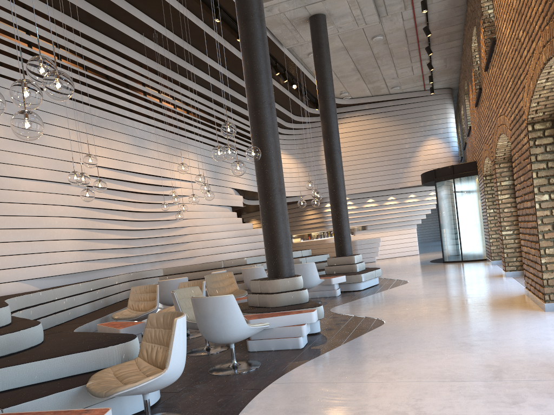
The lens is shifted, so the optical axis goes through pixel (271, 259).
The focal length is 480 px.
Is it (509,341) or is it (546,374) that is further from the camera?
(509,341)

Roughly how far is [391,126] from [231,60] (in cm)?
833

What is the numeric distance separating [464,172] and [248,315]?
10.1m

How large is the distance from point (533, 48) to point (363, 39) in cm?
839

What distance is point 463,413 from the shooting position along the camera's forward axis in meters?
2.94

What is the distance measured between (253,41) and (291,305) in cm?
350

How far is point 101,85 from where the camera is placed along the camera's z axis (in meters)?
8.64

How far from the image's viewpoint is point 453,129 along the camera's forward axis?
17.8m

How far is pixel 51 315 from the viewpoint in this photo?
6.68m

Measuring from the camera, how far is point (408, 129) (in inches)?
704

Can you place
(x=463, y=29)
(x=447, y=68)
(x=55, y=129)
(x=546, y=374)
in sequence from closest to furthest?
(x=546, y=374)
(x=55, y=129)
(x=463, y=29)
(x=447, y=68)

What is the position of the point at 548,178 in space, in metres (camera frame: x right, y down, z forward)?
(3.21, -0.93, 5.51)

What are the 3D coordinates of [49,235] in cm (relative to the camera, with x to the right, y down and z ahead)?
(-333, -36, 715)

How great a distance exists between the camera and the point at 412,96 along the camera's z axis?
1764cm

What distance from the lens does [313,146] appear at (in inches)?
722

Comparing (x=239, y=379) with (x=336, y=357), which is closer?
(x=239, y=379)

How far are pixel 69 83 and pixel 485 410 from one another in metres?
3.12

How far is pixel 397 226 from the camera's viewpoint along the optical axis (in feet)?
64.0

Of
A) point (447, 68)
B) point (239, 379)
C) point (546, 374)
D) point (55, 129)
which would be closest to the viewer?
point (546, 374)

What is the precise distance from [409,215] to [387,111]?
171 inches

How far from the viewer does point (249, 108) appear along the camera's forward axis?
6381 mm

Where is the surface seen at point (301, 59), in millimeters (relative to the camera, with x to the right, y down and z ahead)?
(818, -5525, 13170)

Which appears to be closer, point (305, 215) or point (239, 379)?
point (239, 379)
